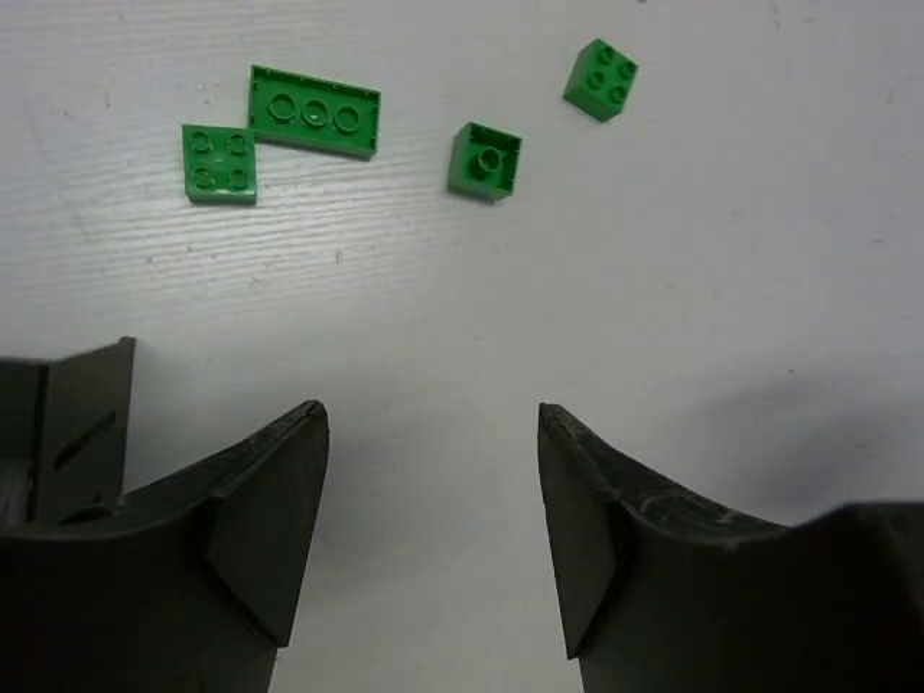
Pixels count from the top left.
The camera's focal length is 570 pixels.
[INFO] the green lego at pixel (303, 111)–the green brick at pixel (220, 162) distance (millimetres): 49
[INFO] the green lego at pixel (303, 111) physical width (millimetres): 33
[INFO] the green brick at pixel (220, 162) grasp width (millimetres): 30
